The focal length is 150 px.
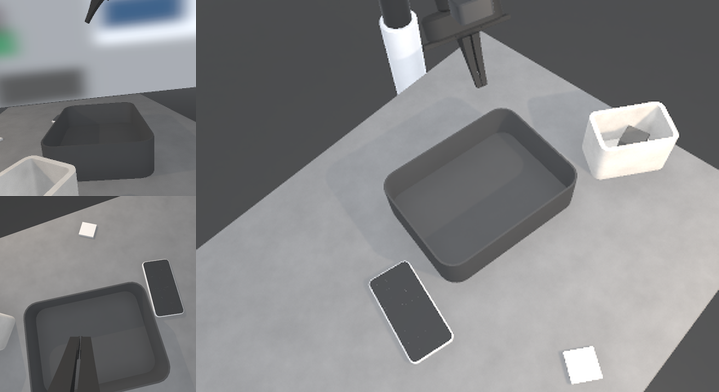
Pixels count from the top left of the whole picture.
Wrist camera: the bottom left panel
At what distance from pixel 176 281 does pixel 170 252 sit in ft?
0.297

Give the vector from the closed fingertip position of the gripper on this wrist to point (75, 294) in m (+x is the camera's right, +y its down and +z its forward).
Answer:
(-0.040, -0.032, 0.240)

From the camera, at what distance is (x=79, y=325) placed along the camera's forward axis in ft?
1.297

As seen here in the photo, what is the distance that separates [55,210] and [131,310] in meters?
1.557

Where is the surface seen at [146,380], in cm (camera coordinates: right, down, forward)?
(10.1, 18.1, 32.0)

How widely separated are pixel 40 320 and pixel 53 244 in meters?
0.234

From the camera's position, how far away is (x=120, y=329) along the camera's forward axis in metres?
0.396

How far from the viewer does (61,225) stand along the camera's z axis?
47.8 centimetres

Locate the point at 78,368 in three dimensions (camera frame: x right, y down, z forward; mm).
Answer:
(-49, 182, 368)

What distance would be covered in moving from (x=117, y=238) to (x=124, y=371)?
0.374m

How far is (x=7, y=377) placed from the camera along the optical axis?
35.9 centimetres

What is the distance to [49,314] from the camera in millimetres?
400

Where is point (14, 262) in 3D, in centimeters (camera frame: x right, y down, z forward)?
(-25.2, -9.4, 43.9)

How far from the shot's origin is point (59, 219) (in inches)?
19.02

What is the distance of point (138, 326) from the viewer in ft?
1.313

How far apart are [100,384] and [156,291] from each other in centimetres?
27.6

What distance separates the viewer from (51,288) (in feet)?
1.386

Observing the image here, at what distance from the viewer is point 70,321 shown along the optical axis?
0.397 meters

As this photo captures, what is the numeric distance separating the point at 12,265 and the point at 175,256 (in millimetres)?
487
